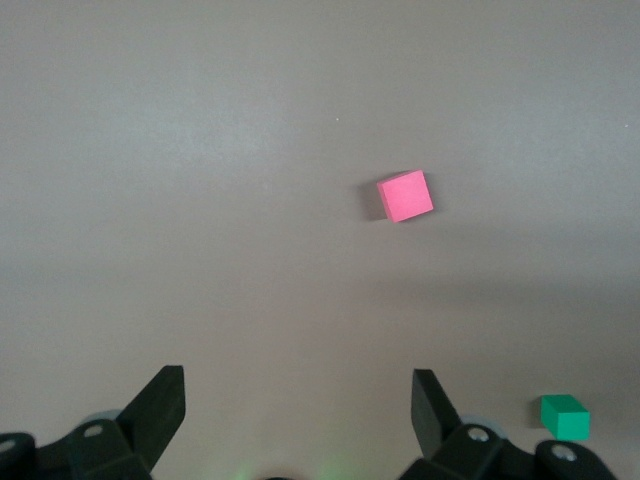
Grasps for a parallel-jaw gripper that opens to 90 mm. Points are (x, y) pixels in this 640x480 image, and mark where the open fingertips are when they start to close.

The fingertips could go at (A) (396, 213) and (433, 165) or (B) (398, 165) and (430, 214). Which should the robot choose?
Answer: B

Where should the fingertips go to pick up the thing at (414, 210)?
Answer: [[377, 204], [429, 186]]

